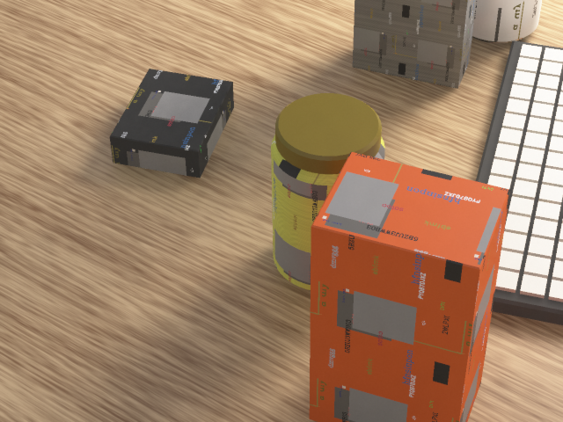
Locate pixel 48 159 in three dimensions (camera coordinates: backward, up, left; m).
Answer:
(-0.970, 0.040, 0.179)

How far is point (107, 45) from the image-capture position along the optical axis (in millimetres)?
1080

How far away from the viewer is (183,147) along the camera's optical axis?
0.937 meters

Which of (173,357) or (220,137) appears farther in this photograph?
(220,137)

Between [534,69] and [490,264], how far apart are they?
0.375 meters

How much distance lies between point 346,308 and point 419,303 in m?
0.045

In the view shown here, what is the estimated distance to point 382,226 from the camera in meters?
0.670

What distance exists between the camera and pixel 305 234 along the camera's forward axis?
82.3cm

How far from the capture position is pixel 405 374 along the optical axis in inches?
28.39

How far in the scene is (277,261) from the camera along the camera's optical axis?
867 mm

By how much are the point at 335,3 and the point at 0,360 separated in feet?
1.557

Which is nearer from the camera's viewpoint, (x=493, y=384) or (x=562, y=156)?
(x=493, y=384)

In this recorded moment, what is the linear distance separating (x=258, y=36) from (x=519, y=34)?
0.730 ft

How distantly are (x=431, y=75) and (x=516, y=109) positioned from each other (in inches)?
3.28

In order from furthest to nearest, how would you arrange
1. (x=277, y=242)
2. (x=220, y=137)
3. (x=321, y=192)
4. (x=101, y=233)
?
1. (x=220, y=137)
2. (x=101, y=233)
3. (x=277, y=242)
4. (x=321, y=192)

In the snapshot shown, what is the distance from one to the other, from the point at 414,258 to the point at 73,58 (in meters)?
0.501

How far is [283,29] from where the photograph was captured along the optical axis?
3.592 feet

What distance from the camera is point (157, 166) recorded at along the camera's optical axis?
3.134 ft

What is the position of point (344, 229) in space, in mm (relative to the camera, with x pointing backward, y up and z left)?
(-668, -10, -33)

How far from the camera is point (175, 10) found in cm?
111.8

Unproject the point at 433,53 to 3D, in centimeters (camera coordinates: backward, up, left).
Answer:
(-101.5, 12.7, -12.2)

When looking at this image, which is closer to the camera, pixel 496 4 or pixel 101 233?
pixel 101 233

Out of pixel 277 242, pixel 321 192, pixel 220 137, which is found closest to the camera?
pixel 321 192
